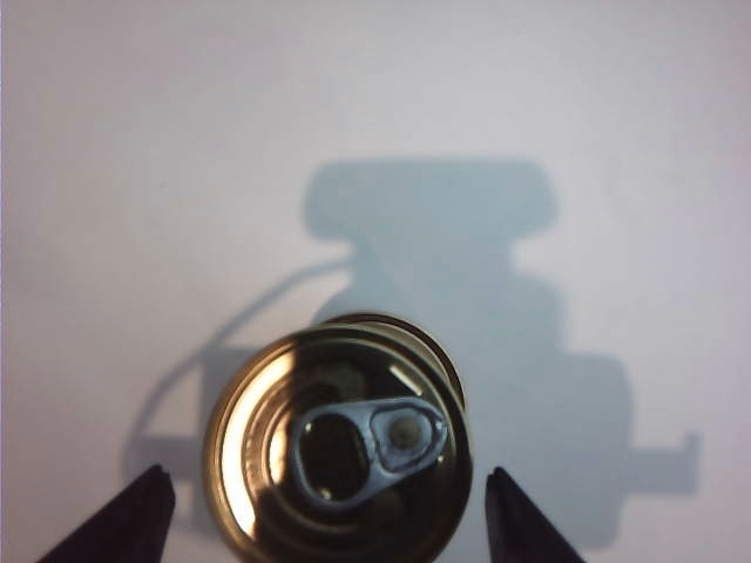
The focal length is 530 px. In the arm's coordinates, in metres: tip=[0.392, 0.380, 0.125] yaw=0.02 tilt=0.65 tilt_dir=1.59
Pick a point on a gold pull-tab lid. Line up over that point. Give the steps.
Gold pull-tab lid: at (342, 450)
Going straight down, the gripper lands at: (338, 471)
Error right in the image ~ 0.000 m
Error up in the image ~ 0.004 m
Image right, in the arm's axes = (cos(yaw), sin(yaw)) = (cos(0.02), sin(0.02)) = (1.000, 0.020)
Image up, in the arm's axes = (-sin(yaw), cos(yaw)) = (-0.020, 1.000)
Move = error right * image right + error up * image up = 0.000 * (1.000, 0.020) + 0.004 * (-0.020, 1.000) = (0.000, 0.004) m
Target = tip + move = (0.392, 0.380) + (0.000, 0.004) = (0.392, 0.384) m
Distance to move = sqrt(0.000**2 + 0.004**2) = 0.004 m
Lined up already (within 0.02 m)? 0.004 < 0.02, so yes
